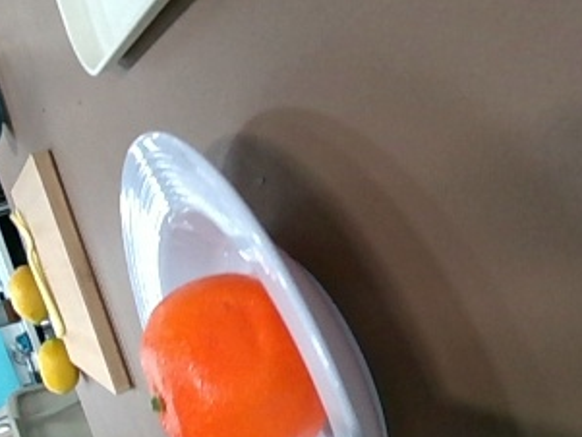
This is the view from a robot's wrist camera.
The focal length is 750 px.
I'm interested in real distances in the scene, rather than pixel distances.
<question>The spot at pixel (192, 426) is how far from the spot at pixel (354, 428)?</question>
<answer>0.081 m</answer>
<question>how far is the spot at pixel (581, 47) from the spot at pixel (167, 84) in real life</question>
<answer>0.242 m</answer>
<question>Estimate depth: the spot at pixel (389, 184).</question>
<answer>0.205 m</answer>
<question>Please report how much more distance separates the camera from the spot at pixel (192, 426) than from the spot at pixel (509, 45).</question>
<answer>0.100 m</answer>
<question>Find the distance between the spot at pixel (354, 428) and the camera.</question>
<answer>0.187 m</answer>
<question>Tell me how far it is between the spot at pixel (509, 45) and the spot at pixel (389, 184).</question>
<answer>0.063 m</answer>
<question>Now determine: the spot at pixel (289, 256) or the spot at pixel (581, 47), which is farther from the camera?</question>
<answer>the spot at pixel (289, 256)</answer>
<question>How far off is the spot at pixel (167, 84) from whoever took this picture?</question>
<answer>0.348 m</answer>
